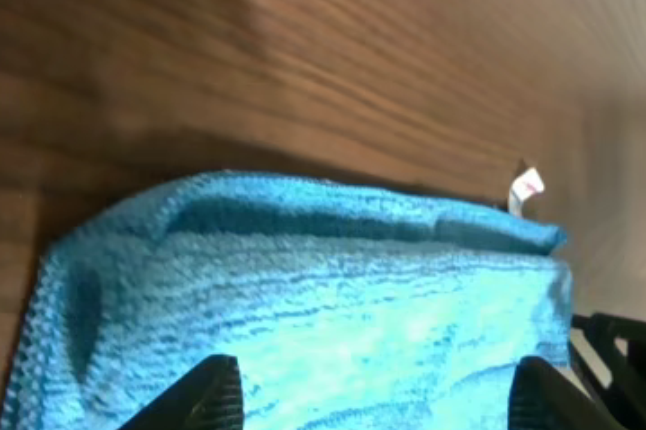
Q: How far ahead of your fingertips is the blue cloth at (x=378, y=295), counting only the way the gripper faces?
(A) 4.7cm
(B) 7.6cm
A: B
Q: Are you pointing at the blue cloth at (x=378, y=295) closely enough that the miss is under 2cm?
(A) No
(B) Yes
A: A
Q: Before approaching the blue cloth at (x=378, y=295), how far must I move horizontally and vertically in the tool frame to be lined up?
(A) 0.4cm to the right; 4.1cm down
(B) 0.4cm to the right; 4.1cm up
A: A
